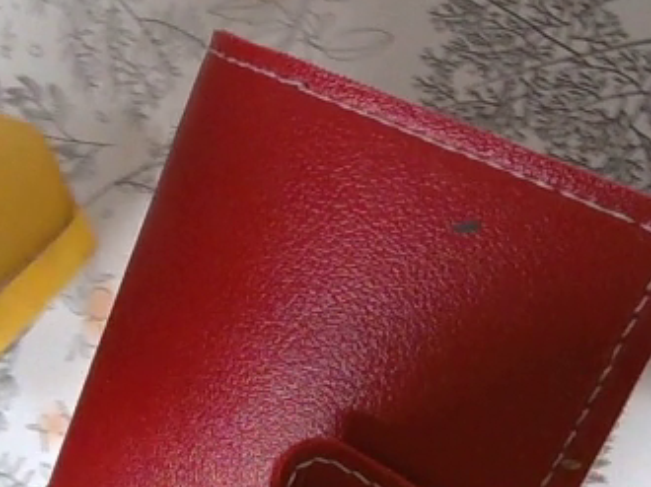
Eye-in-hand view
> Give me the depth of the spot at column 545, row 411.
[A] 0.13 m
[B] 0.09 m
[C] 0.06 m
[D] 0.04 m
[B] 0.09 m
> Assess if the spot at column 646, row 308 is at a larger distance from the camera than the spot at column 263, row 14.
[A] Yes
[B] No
[B] No
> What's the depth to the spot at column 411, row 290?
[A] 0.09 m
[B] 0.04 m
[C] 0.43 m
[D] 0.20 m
[A] 0.09 m
